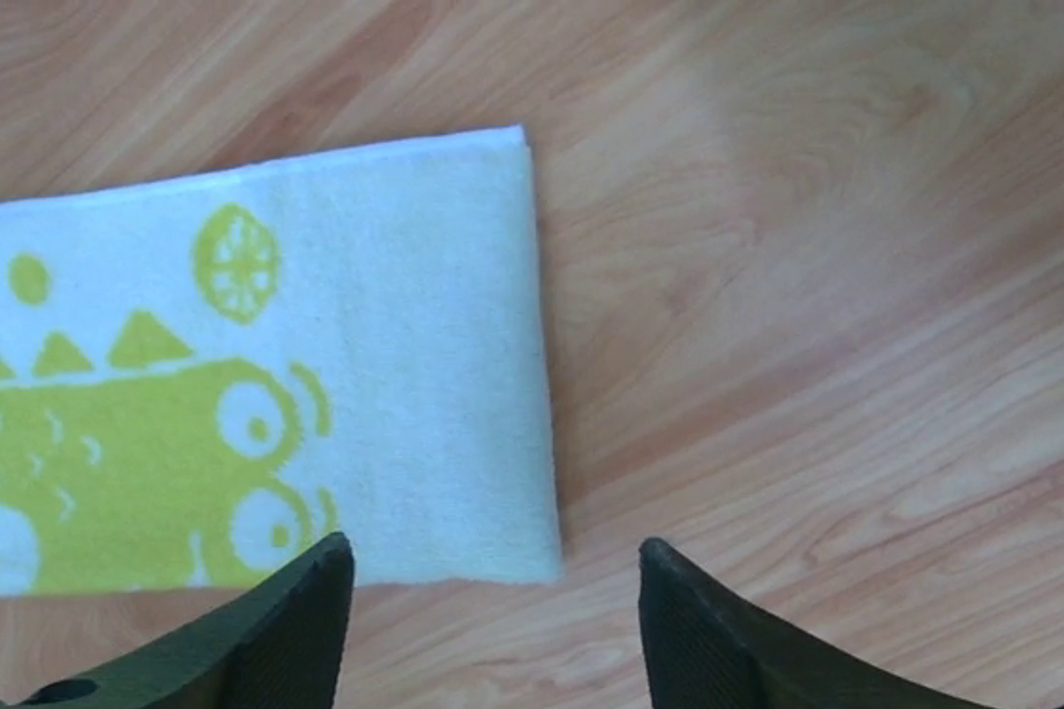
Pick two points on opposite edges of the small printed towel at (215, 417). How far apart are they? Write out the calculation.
Physical span ≈ 12.5 cm
Endpoints: (209, 176), (220, 584)
Span in the image = √((220 - 209)² + (584 - 176)²) = 408 px
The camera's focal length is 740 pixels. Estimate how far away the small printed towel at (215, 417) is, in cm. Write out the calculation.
Distance from the camera = focal length · physical span / span in the image = 740 · 12.5 / 408 = 22.7 cm
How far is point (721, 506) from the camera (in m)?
0.219
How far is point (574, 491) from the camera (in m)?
0.227
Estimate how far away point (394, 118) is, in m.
0.212
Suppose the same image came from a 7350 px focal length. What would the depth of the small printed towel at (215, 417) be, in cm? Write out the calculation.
Distance from the camera = focal length · physical span / span in the image = 7350 · 12.5 / 408 = 225.2 cm
